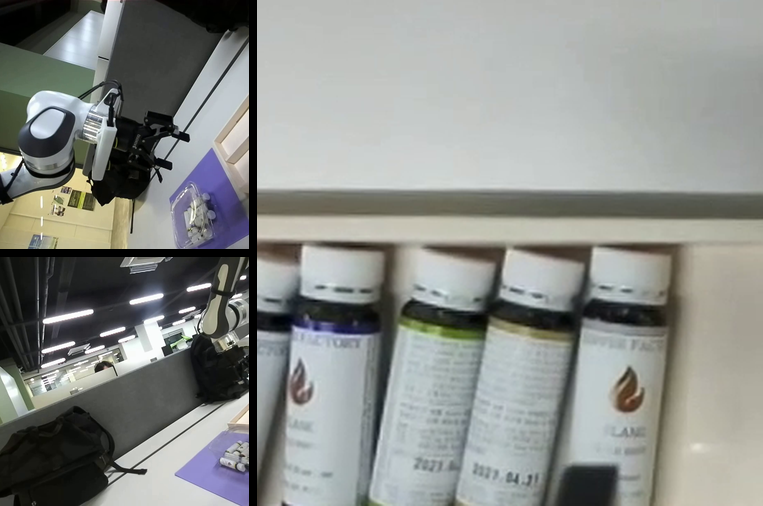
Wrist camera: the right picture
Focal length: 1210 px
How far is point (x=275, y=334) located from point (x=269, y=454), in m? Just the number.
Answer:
0.042
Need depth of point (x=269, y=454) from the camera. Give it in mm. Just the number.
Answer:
369
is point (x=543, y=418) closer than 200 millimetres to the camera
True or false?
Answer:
false
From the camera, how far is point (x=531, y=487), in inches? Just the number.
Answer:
13.4
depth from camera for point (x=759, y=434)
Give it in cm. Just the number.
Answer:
34.1
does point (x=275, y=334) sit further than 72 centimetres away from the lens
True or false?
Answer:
false
